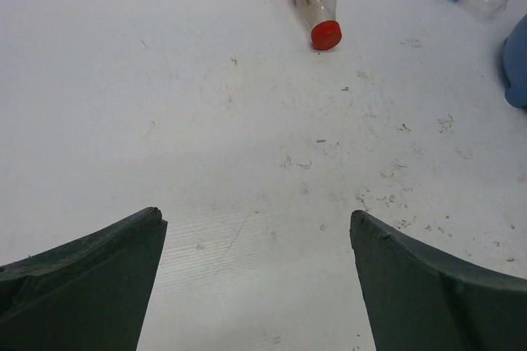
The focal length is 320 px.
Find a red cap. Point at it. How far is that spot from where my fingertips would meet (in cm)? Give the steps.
Where the fingertips would meet: pixel (255, 215), depth ≈ 14.9 cm
Red cap: pixel (326, 31), depth ≈ 41.7 cm
Ahead = object depth - fingertip depth = 41.7 - 14.9 = 26.8 cm
Right of the fingertips ≈ 8.5 cm
Down from the fingertips ≈ -21.4 cm
Straight-line distance = sqrt(ahead^2 + right^2 + down^2) = sqrt(26.8^2 + 8.5^2 + (-21.4)^2) = 35.3 cm
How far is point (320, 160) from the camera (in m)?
0.39
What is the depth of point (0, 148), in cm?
32.6
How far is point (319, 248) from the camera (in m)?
0.35
